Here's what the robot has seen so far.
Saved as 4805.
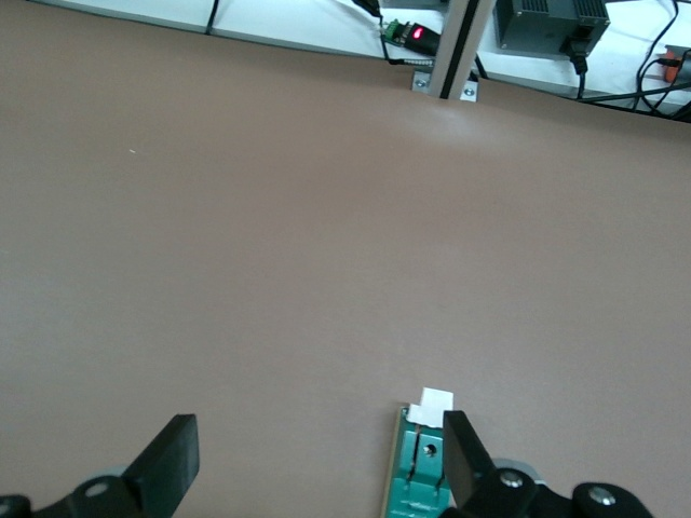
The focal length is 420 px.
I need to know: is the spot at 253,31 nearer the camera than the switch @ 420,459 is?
no
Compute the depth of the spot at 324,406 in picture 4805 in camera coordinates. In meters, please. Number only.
0.348
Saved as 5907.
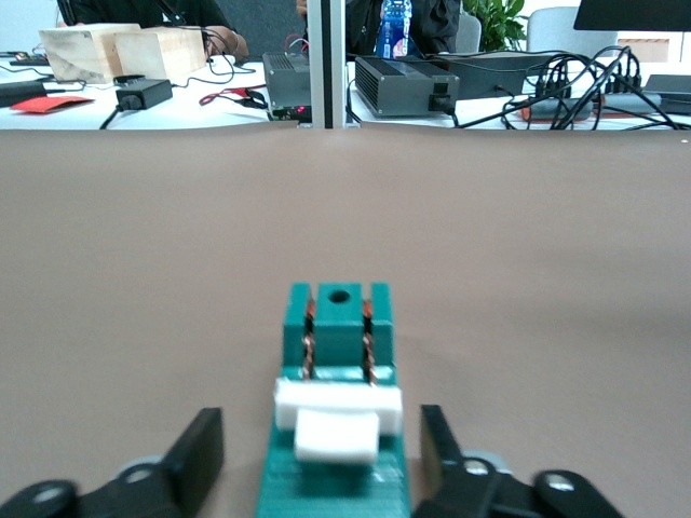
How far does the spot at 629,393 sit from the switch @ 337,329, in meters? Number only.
0.133
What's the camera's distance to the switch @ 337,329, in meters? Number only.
0.148
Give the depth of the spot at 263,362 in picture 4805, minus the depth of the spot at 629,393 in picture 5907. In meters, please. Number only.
0.182
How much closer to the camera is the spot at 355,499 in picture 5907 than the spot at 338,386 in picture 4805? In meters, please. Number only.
0.242
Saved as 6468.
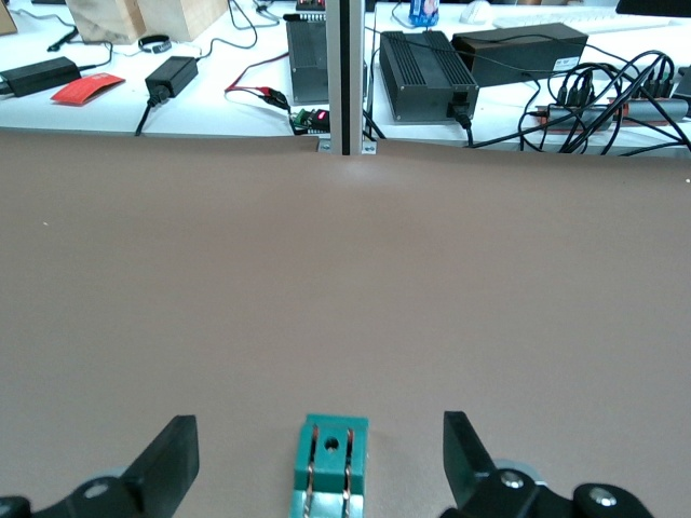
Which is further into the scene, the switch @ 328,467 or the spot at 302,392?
spot at 302,392
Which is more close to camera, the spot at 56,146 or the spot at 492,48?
spot at 56,146
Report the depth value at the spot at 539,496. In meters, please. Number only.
0.100
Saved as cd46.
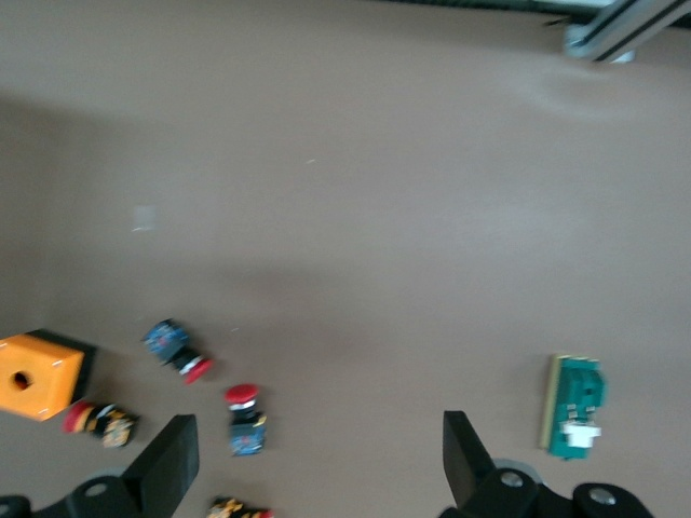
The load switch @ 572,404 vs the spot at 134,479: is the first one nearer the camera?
no
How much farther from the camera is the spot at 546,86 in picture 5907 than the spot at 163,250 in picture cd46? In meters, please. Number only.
0.091
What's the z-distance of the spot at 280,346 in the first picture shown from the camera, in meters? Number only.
0.366
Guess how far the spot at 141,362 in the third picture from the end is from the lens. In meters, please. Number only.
0.196
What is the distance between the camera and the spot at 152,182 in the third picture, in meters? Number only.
0.508
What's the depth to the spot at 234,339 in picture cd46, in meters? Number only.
0.515
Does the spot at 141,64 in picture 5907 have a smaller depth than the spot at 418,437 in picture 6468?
no
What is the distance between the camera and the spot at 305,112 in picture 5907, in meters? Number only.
0.576
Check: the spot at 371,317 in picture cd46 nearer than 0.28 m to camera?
no
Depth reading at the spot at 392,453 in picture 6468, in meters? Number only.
0.286
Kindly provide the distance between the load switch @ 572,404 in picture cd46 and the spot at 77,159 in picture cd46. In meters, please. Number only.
0.653
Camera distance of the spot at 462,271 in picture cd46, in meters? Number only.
0.506
